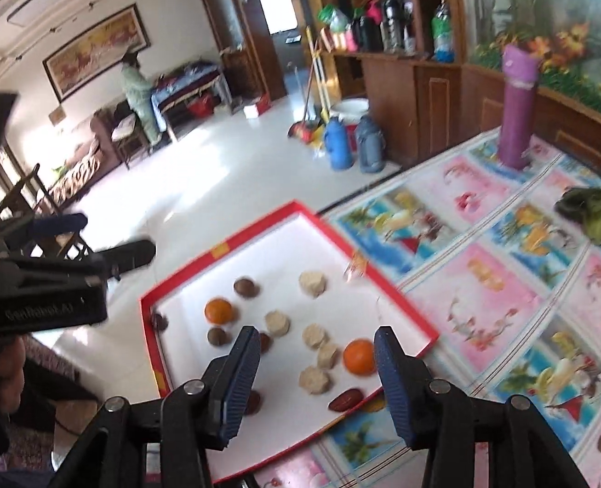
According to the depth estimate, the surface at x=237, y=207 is 1.82 m from the camera.
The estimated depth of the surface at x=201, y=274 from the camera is 0.37 m.
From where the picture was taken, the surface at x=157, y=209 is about 2.14 m away.
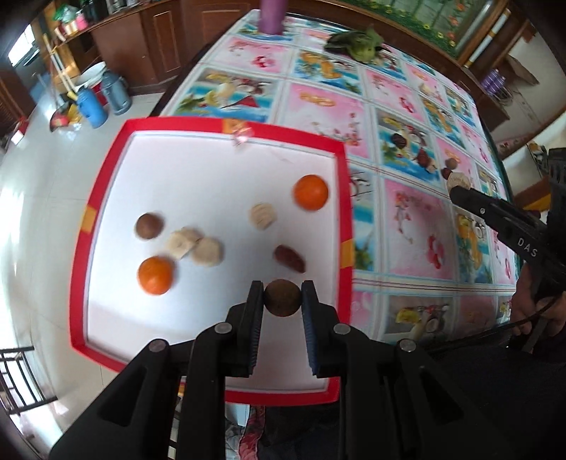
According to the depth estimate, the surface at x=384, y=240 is 0.23 m from the camera.
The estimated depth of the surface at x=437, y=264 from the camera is 0.24 m.
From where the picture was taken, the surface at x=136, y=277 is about 0.17 m away.
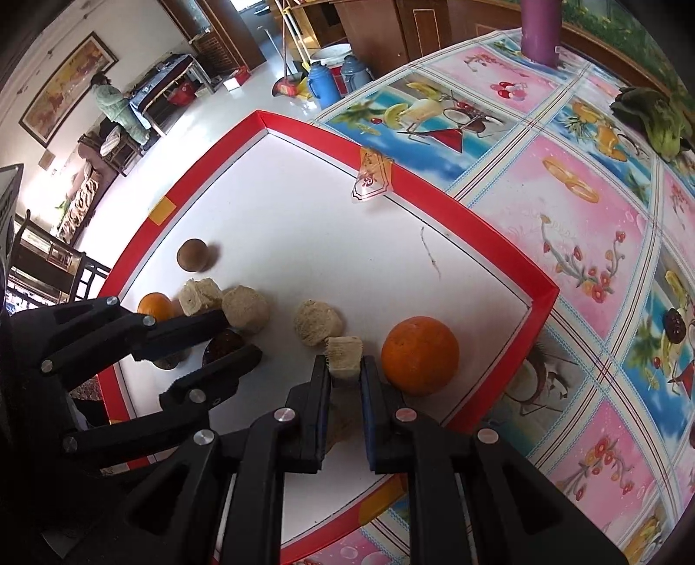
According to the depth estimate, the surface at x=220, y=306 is 0.14 m from the camera.
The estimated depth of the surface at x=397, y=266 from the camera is 0.14 m.
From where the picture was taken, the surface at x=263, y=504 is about 0.04 m away.
